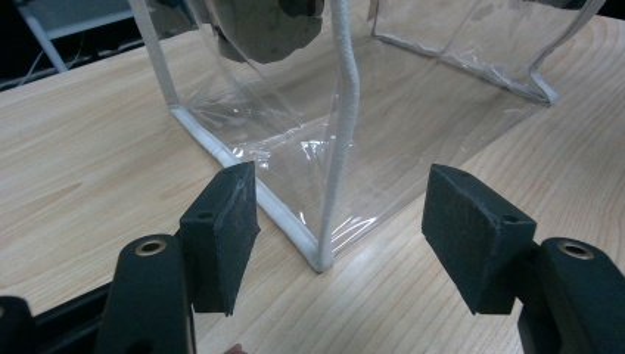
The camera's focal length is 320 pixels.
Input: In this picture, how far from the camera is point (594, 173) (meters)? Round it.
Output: 0.21
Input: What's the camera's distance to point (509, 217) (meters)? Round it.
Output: 0.07
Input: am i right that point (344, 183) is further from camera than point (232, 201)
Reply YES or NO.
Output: YES.
